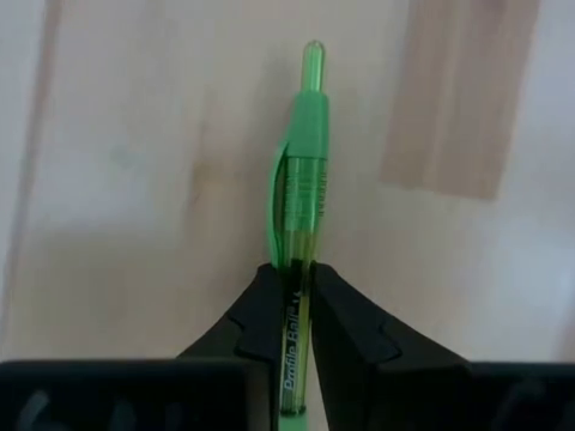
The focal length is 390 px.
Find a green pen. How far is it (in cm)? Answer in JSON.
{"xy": [300, 178], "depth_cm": 9.3}
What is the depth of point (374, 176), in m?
0.097
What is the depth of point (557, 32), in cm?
9.6
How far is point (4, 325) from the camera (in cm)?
9.5
